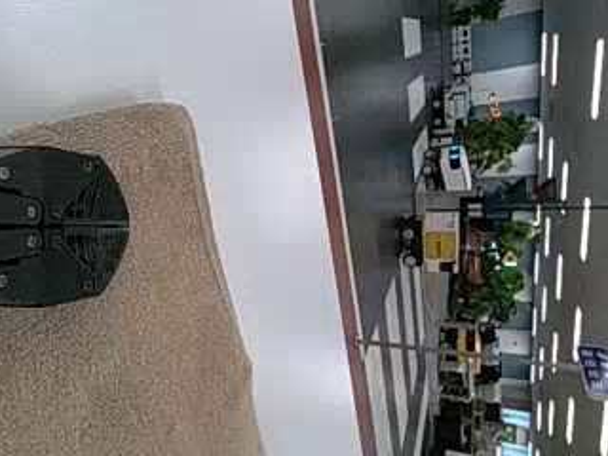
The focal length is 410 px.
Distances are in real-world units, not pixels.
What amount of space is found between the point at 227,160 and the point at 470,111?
8.221 meters

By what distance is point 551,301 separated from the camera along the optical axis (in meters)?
7.652

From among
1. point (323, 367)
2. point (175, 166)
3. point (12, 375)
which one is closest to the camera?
point (12, 375)

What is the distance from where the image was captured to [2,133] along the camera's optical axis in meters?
0.167

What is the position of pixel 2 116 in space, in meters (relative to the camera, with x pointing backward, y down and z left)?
(-0.168, -0.049, 0.133)

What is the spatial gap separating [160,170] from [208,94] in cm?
8.7

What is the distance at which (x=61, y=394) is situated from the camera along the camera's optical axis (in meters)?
0.186

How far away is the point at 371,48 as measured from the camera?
4113mm

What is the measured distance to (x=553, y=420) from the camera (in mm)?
7223

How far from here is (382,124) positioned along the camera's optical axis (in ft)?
14.868

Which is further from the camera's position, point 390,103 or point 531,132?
point 531,132

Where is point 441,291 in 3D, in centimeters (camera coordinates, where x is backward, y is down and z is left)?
(-722.2, 108.0, -231.4)

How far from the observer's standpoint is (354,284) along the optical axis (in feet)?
11.168

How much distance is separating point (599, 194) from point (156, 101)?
730.7 cm

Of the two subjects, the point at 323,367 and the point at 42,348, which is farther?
the point at 323,367

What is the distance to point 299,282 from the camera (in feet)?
1.412

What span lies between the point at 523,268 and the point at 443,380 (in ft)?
7.831

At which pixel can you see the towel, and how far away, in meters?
(139, 361), 0.227 meters
